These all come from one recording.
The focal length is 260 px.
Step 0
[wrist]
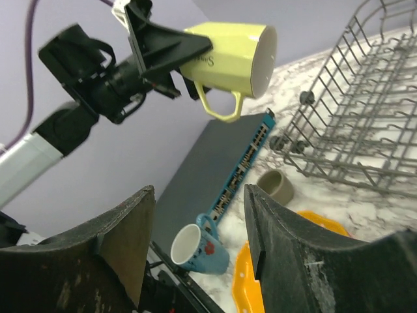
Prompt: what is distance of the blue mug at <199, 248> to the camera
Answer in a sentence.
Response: Seen from the camera, the blue mug at <199, 248> lies at a depth of 18.4 inches.

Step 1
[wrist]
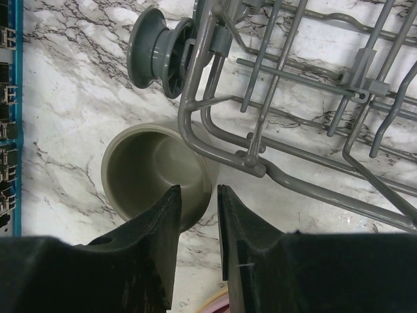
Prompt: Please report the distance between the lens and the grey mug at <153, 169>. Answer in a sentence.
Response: As far as I can tell, the grey mug at <153, 169> is 7.3 inches from the camera.

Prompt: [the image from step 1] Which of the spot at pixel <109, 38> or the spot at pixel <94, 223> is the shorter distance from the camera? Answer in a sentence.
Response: The nearer to the camera, of the spot at pixel <109, 38> and the spot at pixel <94, 223>, is the spot at pixel <109, 38>.

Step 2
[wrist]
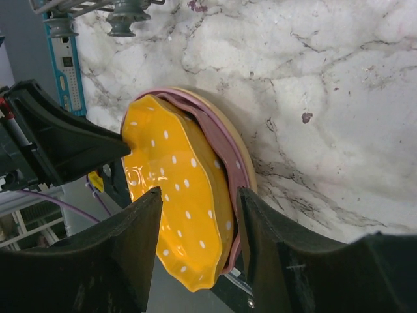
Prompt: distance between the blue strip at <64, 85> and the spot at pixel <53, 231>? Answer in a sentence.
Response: The spot at pixel <53, 231> lies at a distance from the blue strip at <64, 85> of about 99.2 inches.

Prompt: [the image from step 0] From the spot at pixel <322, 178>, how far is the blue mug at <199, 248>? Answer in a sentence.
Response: In the real scene, the spot at pixel <322, 178> and the blue mug at <199, 248> are separated by 10.6 inches, point to point.

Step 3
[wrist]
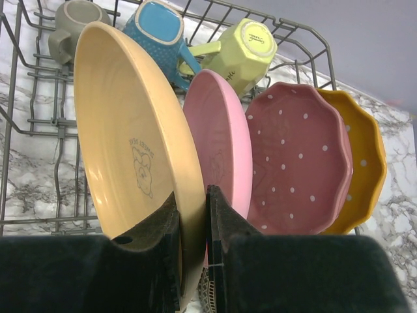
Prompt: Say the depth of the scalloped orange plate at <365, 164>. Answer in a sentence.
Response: The range from the camera to the scalloped orange plate at <365, 164> is 10.8 inches.

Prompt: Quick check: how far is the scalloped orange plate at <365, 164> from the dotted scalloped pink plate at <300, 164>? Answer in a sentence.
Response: The straight-line distance between the scalloped orange plate at <365, 164> and the dotted scalloped pink plate at <300, 164> is 2.7 inches.

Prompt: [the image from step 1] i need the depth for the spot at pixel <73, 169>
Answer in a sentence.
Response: The camera depth at the spot at pixel <73, 169> is 8.6 inches.

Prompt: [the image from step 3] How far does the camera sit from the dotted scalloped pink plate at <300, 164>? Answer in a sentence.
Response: The estimated depth of the dotted scalloped pink plate at <300, 164> from the camera is 11.6 inches.

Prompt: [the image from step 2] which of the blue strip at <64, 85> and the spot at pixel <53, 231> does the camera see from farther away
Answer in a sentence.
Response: Of the blue strip at <64, 85> and the spot at pixel <53, 231>, the more remote from the camera is the spot at pixel <53, 231>.

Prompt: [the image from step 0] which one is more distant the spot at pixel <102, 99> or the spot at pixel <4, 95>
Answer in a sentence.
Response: As for the spot at pixel <102, 99> and the spot at pixel <4, 95>, the farther away is the spot at pixel <4, 95>.

